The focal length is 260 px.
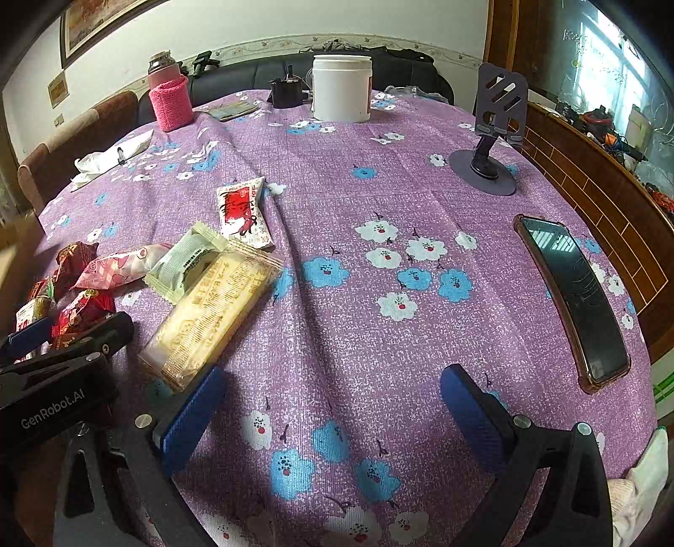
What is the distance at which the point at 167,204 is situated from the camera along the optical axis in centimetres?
19.9

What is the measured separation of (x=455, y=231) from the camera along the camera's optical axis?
0.560ft

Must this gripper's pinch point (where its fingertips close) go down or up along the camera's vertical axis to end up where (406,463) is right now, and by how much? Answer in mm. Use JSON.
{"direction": "down", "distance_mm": 36}

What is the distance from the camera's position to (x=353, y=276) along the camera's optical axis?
0.484 ft

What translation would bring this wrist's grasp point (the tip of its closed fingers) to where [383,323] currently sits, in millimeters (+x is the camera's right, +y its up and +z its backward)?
(25, 19, 0)

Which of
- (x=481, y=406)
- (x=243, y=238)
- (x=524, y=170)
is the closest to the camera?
(x=481, y=406)

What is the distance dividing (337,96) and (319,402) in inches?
14.02

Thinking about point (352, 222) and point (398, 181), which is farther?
point (398, 181)

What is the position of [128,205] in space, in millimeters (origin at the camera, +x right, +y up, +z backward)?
(-222, 92, -203)

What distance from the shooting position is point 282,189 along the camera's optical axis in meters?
0.204

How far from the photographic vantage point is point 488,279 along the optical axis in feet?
0.480

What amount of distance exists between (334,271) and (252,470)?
0.113 metres

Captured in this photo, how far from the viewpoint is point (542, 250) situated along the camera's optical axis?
6.14 inches

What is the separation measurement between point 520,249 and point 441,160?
0.459 ft

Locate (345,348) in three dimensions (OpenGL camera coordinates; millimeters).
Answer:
(6, -28, -121)

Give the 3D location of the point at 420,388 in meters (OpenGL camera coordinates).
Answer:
(0.040, -0.045, -0.108)

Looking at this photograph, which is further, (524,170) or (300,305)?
(524,170)

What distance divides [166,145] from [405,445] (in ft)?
1.594

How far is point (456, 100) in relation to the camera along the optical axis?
44.50 inches

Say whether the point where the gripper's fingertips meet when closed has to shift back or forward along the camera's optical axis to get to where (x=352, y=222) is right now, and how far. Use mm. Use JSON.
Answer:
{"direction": "forward", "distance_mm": 47}

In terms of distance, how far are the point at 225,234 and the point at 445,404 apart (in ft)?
0.530

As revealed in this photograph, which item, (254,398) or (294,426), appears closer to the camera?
(294,426)

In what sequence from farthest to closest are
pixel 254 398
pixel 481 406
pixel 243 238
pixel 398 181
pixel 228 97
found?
pixel 228 97
pixel 398 181
pixel 243 238
pixel 254 398
pixel 481 406

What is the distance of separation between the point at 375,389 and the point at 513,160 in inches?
13.60

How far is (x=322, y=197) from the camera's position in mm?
195

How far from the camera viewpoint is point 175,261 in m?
0.128

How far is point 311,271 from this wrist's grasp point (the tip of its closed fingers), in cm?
5.3
